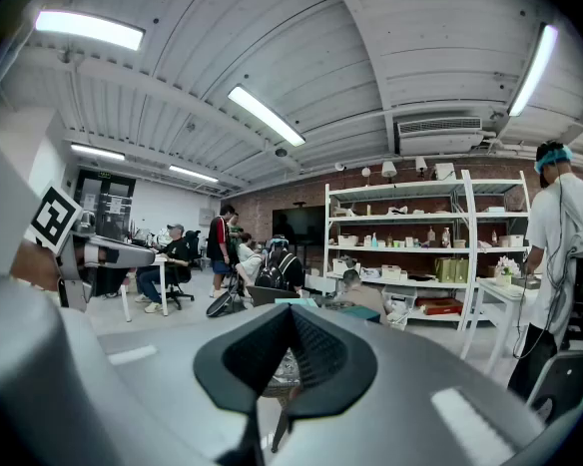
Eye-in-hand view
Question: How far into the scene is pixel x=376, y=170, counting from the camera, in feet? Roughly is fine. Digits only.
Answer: 8

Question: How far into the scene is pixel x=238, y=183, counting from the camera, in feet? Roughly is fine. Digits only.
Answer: 14

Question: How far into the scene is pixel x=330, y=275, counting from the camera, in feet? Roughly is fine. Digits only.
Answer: 7

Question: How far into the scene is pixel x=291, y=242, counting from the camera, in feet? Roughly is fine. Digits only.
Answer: 9

